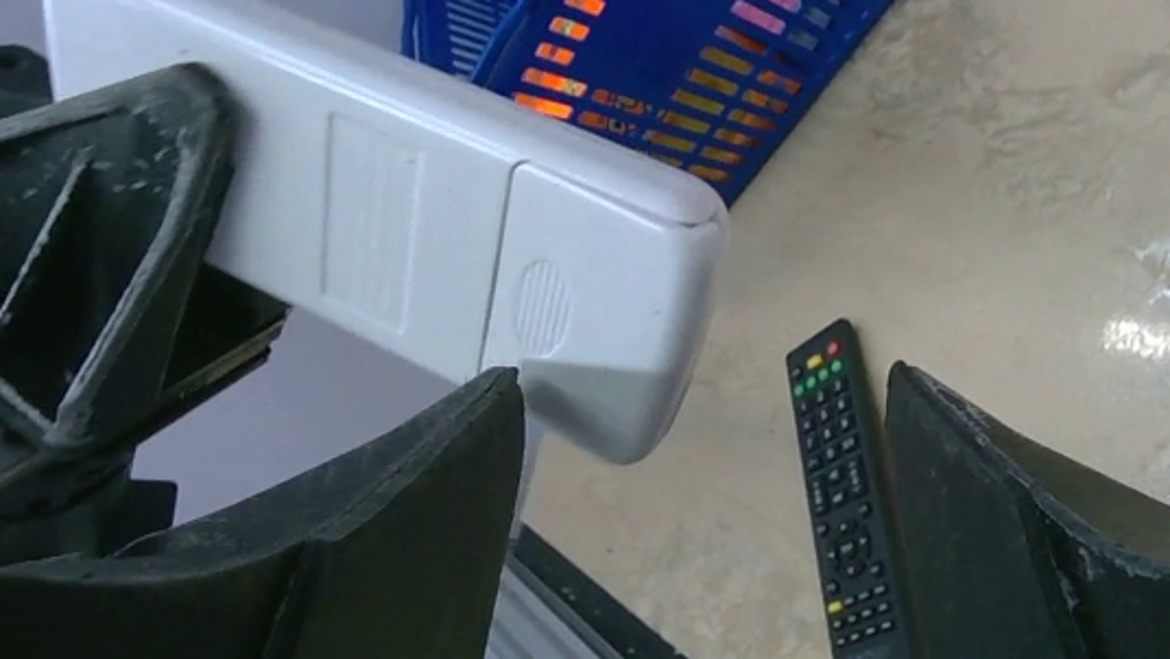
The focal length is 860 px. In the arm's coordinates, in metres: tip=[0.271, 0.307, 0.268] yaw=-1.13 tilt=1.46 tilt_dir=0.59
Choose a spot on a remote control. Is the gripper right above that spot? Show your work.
Remote control: at (878, 657)
Going straight down, the gripper lands at: (701, 387)
Offset right in the image ≈ -0.169 m (measured parallel to the ground, though from here the point appears right of the landing spot)
Offset up in the image ≈ -0.020 m
Image right, in the arm's axes = (cos(yaw), sin(yaw)) = (cos(-1.13), sin(-1.13)) = (0.427, -0.904)
Image up, in the arm's axes = (-sin(yaw), cos(yaw)) = (0.904, 0.427)
Move = offset right × image right + offset up × image up = -0.169 × (0.427, -0.904) + (-0.020) × (0.904, 0.427) = (-0.090, 0.144) m
Goal = tip + move = (0.271, 0.307) + (-0.090, 0.144) = (0.181, 0.451) m
Distance to move = √((-0.090)² + 0.144²) = 0.170 m
Lined up (within 0.02 m)? 0.170 ≥ 0.02, so no
